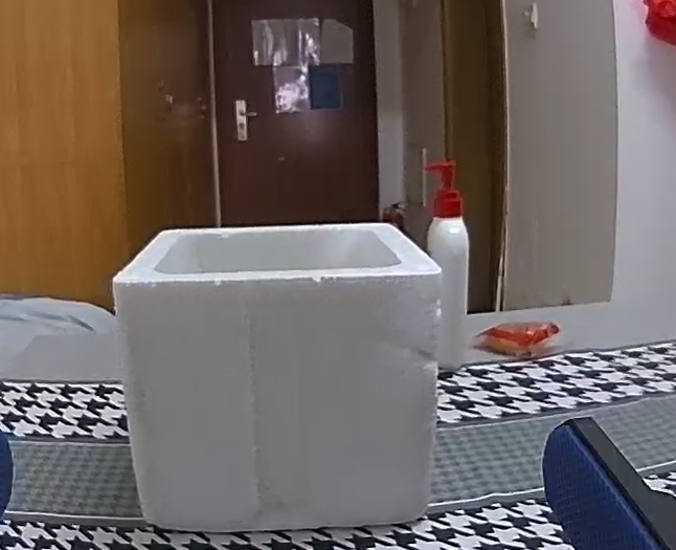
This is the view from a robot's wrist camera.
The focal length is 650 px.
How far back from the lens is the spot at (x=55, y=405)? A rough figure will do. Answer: 551 mm
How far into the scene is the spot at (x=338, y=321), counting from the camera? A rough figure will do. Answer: 347 mm
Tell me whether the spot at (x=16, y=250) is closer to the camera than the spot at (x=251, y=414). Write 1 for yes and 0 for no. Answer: 0
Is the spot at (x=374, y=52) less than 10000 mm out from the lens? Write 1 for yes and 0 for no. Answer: 1
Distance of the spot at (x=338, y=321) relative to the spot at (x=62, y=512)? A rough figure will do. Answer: 231 mm
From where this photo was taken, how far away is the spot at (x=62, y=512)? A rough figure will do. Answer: 384 mm
